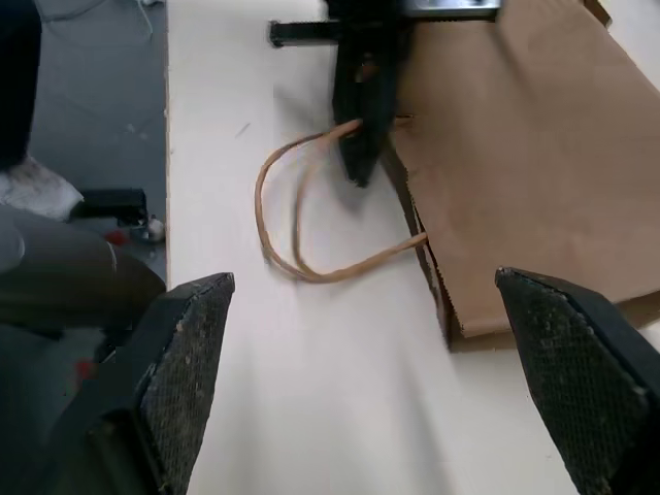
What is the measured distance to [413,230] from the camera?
0.23m

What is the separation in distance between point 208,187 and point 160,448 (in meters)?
0.17

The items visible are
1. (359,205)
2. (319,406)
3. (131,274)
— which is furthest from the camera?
(131,274)

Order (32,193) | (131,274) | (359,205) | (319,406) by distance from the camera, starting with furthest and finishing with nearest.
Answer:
(32,193), (131,274), (359,205), (319,406)

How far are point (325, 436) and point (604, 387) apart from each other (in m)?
0.13

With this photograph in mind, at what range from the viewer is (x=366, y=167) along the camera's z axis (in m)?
0.20

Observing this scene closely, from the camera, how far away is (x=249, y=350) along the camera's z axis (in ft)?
0.60

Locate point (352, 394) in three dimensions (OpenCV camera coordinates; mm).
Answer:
(12, 66, 184)

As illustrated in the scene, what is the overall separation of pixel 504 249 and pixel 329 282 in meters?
0.09

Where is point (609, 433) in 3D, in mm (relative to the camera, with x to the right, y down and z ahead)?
(44, 29, 63)

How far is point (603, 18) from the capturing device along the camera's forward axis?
24.4cm

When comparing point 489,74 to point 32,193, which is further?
point 32,193

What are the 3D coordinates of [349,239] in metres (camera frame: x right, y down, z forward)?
(0.013, -0.004, 0.221)

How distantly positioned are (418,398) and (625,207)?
0.430ft

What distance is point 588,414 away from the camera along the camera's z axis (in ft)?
0.22

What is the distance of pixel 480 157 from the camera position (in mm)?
223

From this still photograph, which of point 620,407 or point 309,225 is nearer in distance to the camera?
point 620,407

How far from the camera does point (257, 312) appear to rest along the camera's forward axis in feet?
0.63

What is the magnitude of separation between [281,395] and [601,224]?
167mm

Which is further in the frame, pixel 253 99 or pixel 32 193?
pixel 32 193

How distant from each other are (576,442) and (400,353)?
127 mm

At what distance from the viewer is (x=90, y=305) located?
1.235ft

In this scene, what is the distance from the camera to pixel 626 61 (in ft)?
0.69
